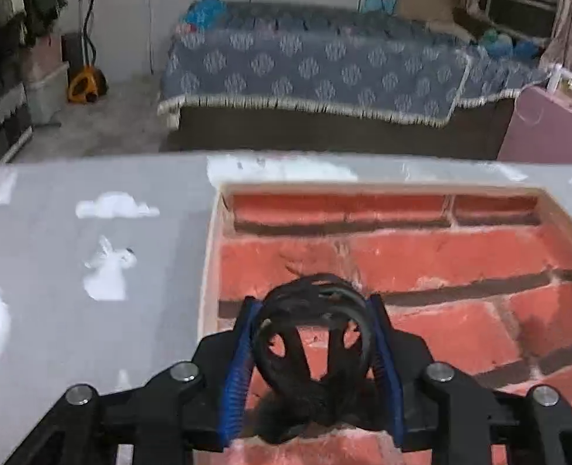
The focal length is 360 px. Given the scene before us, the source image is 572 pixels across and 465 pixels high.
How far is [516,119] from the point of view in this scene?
1506mm

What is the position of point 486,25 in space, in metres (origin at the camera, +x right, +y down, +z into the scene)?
(1.709, -1.772, 2.369)

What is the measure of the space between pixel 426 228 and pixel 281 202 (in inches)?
5.08

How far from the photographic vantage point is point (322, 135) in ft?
4.803

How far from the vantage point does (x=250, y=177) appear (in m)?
0.350

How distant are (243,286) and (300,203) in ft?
0.311

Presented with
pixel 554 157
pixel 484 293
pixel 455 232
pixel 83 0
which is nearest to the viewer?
pixel 484 293

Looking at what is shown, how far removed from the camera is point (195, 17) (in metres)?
2.077

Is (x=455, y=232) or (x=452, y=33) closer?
(x=455, y=232)

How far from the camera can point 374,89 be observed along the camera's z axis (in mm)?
1362

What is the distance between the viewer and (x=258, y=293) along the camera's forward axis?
0.240 meters

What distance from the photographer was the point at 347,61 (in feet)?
4.189

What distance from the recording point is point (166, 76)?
46.93 inches

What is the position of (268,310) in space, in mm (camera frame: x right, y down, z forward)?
(-6, 25, 114)

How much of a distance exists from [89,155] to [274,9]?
1905mm

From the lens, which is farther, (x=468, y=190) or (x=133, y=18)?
(x=133, y=18)

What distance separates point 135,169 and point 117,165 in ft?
0.089
